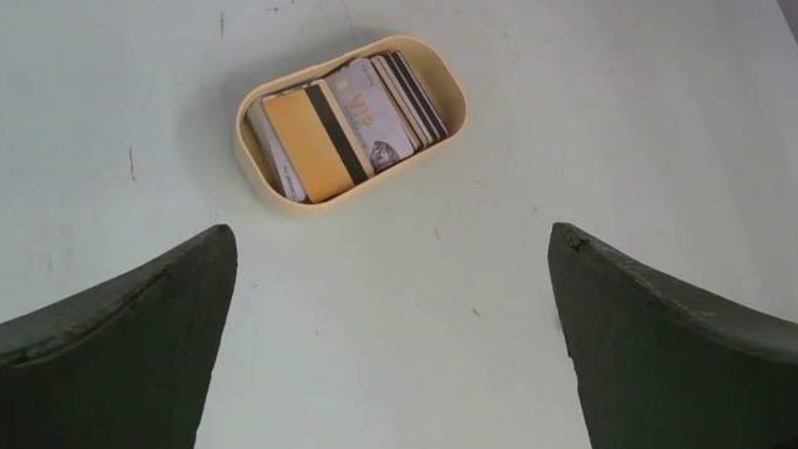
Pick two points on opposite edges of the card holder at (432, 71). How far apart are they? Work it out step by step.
True size ≈ 10.7 cm
Edge pixels: (320, 64), (378, 184)
Apparent size = √((378 - 320)² + (184 - 64)²) = 133 px
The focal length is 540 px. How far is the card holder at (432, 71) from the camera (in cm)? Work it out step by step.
Distance from the camera = focal length · true size / apparent size = 540 · 10.7 / 133 = 43.4 cm
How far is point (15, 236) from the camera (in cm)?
34.1
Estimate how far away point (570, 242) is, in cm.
13.0
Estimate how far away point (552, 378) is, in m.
0.443
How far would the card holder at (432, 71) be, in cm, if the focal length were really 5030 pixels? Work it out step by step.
Distance from the camera = focal length · true size / apparent size = 5030 · 10.7 / 133 = 404.7 cm
